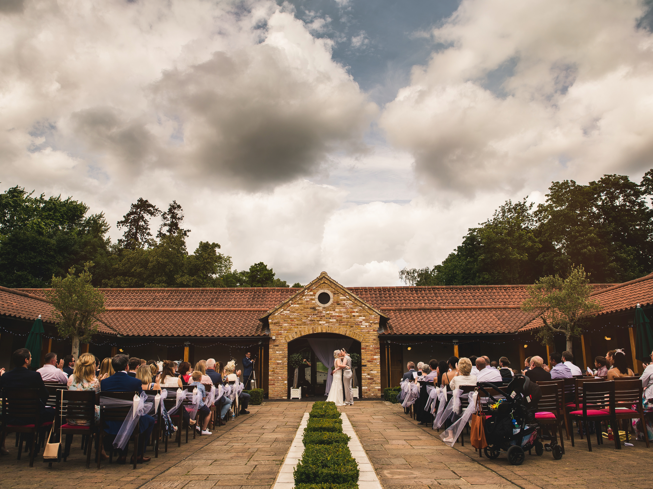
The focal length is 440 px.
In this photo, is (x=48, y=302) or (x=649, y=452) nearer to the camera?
(x=649, y=452)

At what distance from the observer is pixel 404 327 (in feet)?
59.1

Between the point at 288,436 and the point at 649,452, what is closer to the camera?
the point at 649,452

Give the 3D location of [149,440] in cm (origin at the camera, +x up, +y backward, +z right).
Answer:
(-312, -692, -280)

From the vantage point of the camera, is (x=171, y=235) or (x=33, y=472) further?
(x=171, y=235)

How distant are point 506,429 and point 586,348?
1143cm

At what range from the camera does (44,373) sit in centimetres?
728

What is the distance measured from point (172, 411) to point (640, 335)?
10.2 meters

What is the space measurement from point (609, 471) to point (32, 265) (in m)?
36.8

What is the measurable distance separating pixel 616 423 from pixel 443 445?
2.54 m

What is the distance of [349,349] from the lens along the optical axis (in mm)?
18545

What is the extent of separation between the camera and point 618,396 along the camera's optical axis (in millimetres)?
6731

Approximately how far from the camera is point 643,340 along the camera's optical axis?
9.86 m

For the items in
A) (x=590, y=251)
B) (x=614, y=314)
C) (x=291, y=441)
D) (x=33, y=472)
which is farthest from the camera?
(x=590, y=251)

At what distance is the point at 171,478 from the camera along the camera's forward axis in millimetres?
5139

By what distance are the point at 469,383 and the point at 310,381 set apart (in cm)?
1262

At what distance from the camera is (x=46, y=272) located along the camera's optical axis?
32.7m

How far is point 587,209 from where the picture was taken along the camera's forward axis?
31179 millimetres

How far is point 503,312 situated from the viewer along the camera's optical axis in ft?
65.7

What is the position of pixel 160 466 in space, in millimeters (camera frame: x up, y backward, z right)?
(-2976, -5822, -2225)

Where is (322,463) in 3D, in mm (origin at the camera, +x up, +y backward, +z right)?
(-2330, -4628, -38)

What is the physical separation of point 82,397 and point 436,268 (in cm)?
4820

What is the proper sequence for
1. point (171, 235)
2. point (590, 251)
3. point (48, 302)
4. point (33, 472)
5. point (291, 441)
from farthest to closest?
point (171, 235), point (590, 251), point (48, 302), point (291, 441), point (33, 472)
